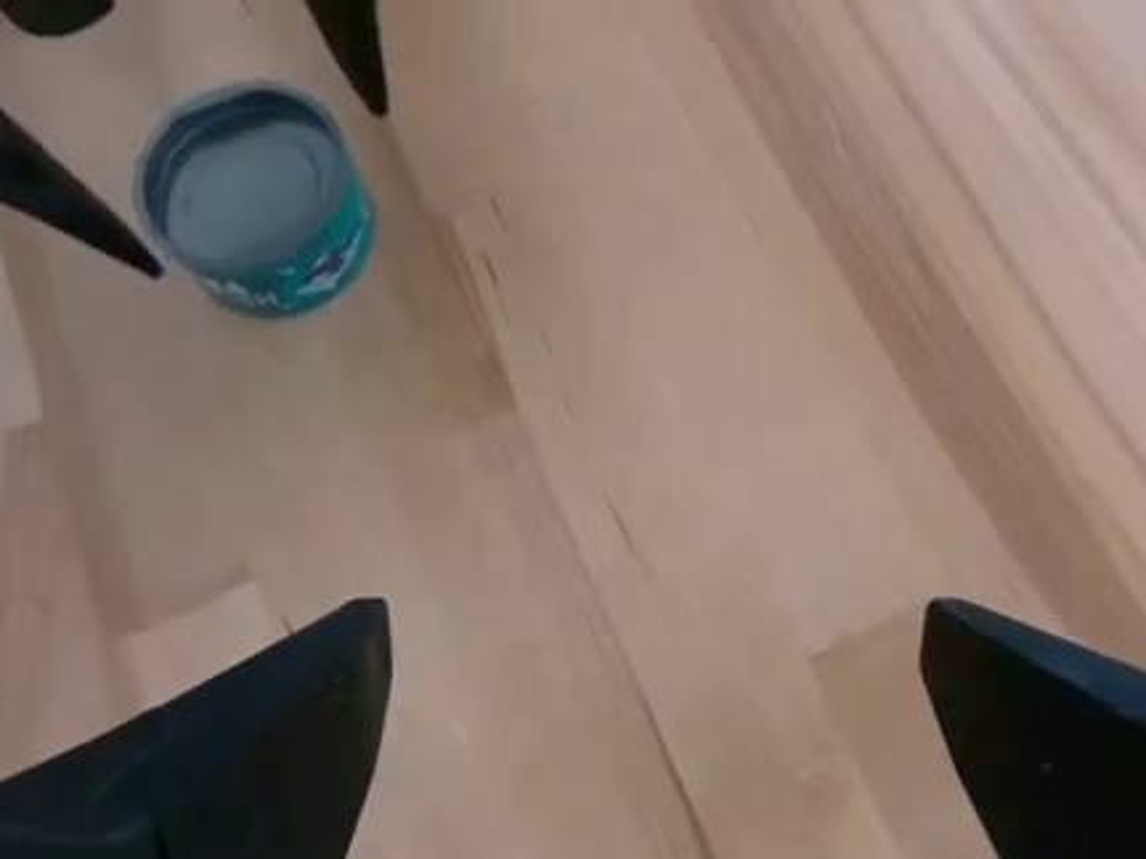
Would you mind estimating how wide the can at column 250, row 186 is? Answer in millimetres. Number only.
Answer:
60
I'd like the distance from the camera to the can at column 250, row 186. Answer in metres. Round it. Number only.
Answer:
0.26
